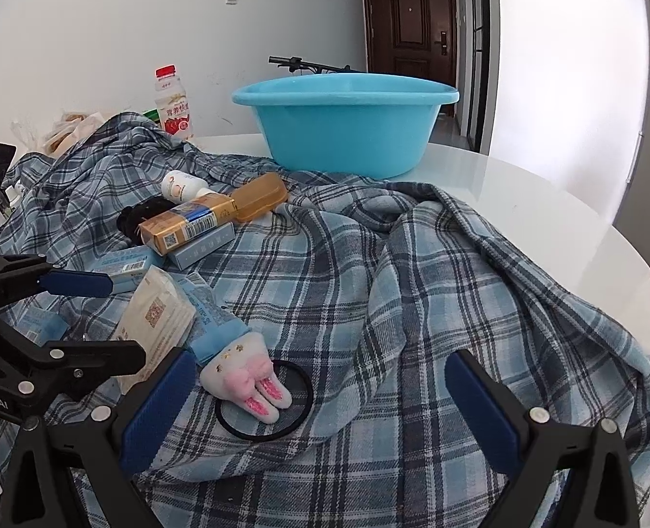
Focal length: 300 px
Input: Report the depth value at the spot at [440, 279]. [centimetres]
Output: 19.1 cm.
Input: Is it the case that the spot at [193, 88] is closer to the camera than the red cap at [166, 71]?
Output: No.
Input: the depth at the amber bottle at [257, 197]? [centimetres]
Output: 29.1 cm.
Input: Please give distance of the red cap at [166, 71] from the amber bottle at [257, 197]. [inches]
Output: 15.9 in.
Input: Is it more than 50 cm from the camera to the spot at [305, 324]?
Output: No.
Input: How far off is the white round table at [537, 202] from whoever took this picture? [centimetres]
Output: 32.1 cm.
